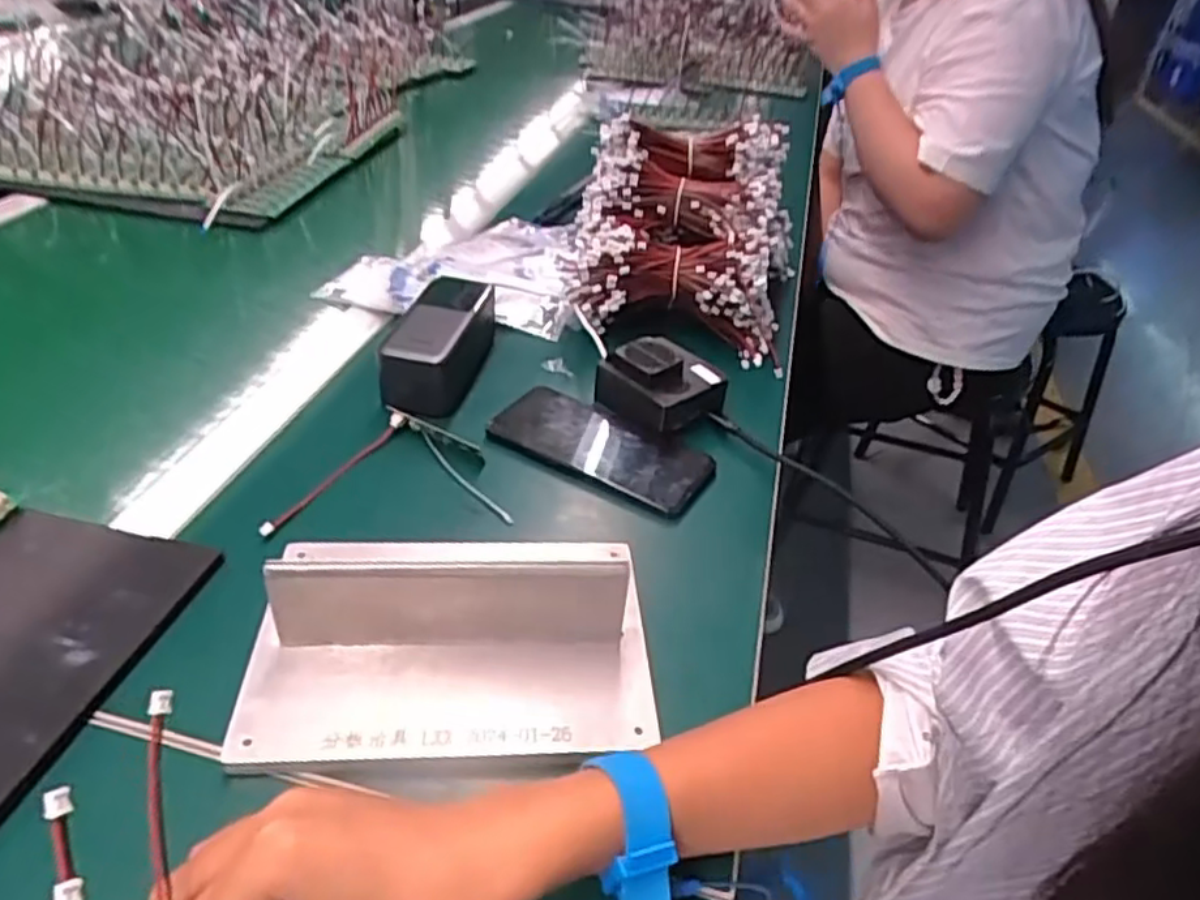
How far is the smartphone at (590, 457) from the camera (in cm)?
58.2
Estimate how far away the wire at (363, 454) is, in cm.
54.1
